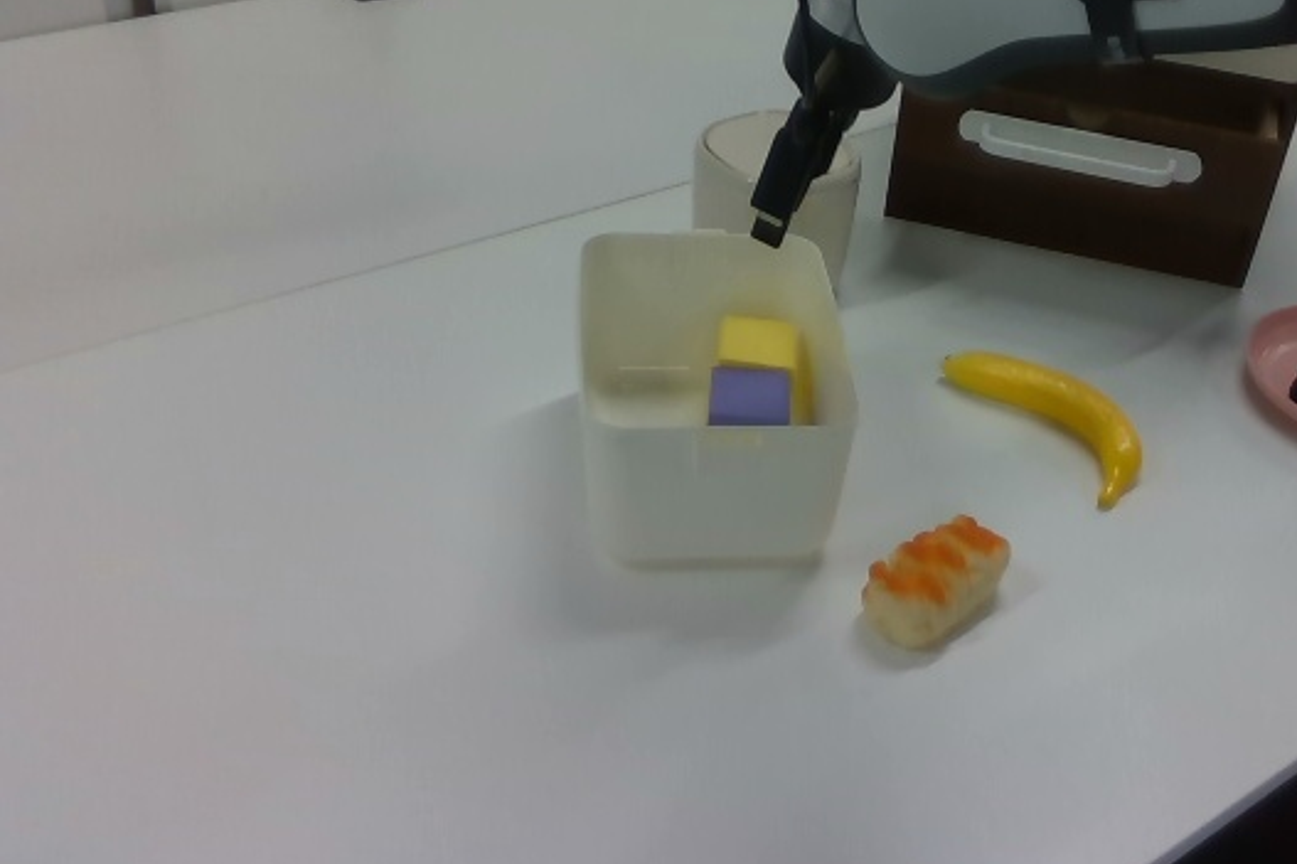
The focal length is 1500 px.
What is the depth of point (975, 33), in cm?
70.9
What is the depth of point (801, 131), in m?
0.916
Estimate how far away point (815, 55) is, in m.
0.897
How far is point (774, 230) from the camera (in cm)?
96.7
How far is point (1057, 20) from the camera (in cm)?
68.8
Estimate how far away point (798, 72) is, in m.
0.913
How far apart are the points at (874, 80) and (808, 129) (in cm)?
5.2
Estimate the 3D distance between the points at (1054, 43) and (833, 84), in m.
0.231
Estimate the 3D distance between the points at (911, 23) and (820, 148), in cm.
23.6
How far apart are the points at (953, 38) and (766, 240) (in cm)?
29.0
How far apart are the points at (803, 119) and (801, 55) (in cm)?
4.3
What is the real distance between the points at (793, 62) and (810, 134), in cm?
4.5
